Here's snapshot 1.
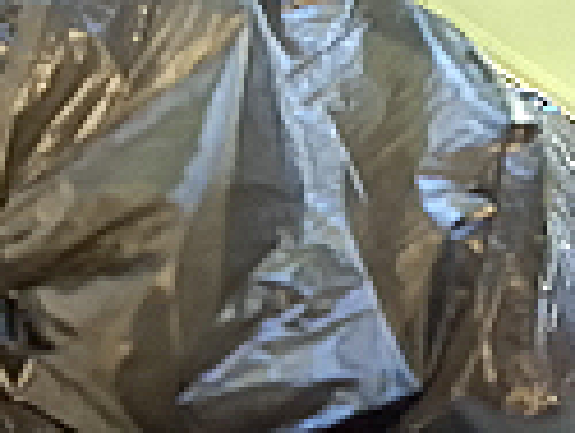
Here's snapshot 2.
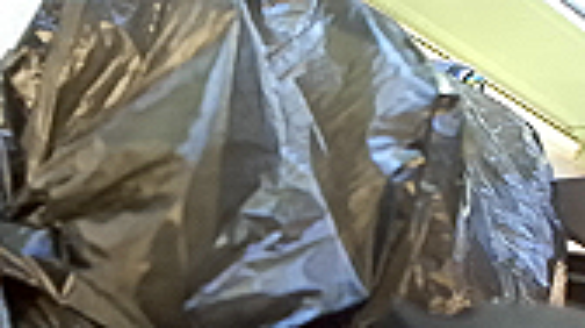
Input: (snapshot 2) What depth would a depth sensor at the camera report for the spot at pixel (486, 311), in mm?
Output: Approximately 57 mm.
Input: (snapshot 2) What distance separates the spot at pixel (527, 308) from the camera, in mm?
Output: Approximately 56 mm.
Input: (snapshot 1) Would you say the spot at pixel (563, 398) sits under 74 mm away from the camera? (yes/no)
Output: No.
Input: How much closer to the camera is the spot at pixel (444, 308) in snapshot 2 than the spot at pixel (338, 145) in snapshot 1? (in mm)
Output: 22 mm.
